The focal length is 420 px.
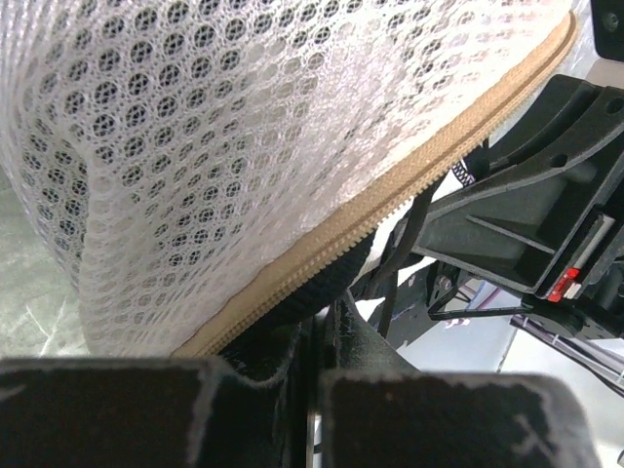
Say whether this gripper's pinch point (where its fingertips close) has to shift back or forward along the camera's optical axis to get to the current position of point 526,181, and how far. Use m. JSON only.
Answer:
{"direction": "forward", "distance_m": 0.035}

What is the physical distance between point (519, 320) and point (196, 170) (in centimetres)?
77.4

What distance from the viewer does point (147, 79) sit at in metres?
0.077

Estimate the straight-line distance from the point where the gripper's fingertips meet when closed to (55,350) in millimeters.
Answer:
118

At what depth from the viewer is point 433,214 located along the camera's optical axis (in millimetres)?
187

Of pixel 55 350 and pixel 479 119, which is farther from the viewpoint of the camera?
pixel 55 350

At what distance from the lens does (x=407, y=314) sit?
392mm

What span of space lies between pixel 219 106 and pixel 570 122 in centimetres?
18.5

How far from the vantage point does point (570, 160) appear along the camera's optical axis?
17.7cm

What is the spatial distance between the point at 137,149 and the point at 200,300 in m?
0.034

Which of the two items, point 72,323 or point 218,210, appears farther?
point 72,323

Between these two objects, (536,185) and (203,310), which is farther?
(536,185)

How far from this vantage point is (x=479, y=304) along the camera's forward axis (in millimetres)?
536

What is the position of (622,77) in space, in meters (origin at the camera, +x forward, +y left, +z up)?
(0.199, -0.156, 0.079)

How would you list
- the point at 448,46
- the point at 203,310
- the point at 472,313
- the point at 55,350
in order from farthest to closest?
the point at 472,313
the point at 55,350
the point at 203,310
the point at 448,46

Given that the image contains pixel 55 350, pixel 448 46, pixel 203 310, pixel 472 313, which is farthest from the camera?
pixel 472 313

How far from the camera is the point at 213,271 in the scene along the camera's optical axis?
0.300 ft

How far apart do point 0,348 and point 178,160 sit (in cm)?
13.5

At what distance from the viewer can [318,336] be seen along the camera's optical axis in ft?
0.311

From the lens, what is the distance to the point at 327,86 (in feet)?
0.245

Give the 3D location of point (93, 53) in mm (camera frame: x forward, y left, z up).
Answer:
(79, 39, 33)

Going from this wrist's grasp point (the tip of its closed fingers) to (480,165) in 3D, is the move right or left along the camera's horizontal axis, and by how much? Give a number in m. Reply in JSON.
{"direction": "right", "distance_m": 0.077}

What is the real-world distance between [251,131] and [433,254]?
140 mm

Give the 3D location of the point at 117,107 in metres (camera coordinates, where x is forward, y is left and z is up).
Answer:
(0.081, 0.036, 0.023)

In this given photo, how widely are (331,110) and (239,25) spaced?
2.1cm

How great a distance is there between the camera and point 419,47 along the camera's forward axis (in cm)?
7.3

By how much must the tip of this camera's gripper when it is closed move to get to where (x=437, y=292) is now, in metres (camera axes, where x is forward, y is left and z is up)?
(0.262, -0.120, -0.039)
